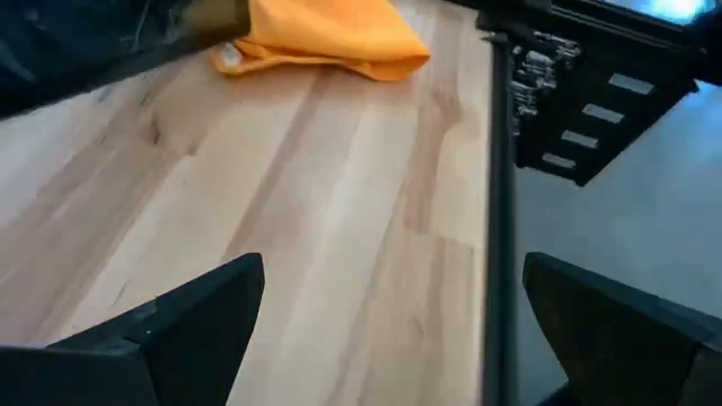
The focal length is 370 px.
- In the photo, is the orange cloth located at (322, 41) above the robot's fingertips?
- Yes
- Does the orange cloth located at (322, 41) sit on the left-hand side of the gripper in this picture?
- Yes
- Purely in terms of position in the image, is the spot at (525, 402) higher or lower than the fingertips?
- Lower
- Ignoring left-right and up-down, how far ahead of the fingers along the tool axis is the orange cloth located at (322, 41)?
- 193mm
